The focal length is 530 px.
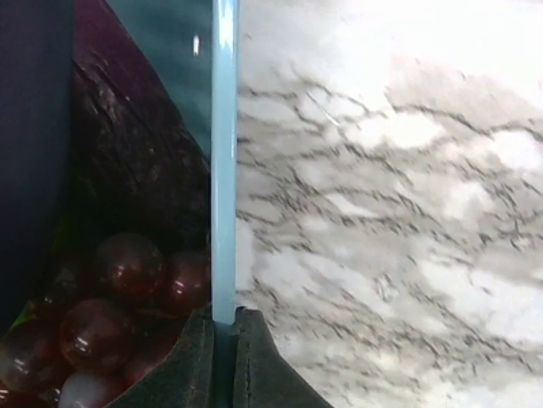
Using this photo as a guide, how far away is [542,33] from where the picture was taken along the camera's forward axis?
0.646 feet

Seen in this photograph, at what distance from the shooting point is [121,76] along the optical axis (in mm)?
160

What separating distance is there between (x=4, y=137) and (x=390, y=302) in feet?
0.509

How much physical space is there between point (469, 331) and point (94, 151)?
0.163m

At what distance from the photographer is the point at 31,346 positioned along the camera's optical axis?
14.3 centimetres

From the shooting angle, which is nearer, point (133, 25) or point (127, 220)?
point (127, 220)

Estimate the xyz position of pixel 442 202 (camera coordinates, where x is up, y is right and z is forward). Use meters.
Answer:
(0.000, 0.066, 0.209)

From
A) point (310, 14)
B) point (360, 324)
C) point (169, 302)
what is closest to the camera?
point (169, 302)

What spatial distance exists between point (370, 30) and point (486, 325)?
126 millimetres

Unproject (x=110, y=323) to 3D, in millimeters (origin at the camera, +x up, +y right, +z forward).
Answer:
(-33, -44, 141)

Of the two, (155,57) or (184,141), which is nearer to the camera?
(184,141)

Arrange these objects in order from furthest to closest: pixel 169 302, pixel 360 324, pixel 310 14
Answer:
pixel 360 324 > pixel 310 14 > pixel 169 302

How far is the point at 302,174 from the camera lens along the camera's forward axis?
0.208m

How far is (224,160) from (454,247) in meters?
0.125

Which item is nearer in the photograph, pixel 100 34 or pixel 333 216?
pixel 100 34

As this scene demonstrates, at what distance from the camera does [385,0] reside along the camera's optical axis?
19.6 cm

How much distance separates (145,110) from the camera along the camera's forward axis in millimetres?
161

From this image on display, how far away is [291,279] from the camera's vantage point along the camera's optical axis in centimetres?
21.5

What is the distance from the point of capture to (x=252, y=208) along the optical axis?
0.690 ft

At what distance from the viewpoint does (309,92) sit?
20.2cm

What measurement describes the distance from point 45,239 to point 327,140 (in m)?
0.110

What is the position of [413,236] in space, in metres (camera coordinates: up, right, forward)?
(-0.013, 0.056, 0.211)

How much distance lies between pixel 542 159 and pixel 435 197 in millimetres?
42
